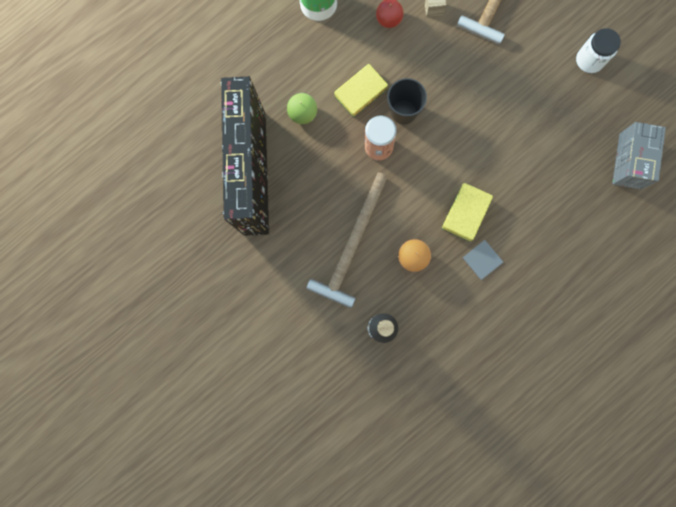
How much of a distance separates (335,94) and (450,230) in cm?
41.7

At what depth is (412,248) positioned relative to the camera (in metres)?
1.31

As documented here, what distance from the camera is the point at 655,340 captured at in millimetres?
1334

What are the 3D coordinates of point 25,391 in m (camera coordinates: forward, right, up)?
(1.365, -0.709, -0.314)

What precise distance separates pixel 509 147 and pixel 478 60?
0.22 m

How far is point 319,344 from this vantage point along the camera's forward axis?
1357 mm

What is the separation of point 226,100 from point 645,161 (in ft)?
2.96

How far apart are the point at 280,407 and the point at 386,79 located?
0.80 metres

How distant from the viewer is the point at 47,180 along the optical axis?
56.08 inches

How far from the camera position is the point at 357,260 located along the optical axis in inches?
54.23

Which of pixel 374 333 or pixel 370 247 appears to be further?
pixel 370 247

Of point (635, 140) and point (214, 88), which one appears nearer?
point (635, 140)

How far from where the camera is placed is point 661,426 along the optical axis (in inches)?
51.64

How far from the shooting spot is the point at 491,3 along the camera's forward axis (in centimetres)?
141.7

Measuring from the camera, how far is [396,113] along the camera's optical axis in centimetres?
132.7

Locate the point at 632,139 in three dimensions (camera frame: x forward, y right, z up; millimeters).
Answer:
(1312, 643, 248)

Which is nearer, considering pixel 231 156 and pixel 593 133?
pixel 231 156
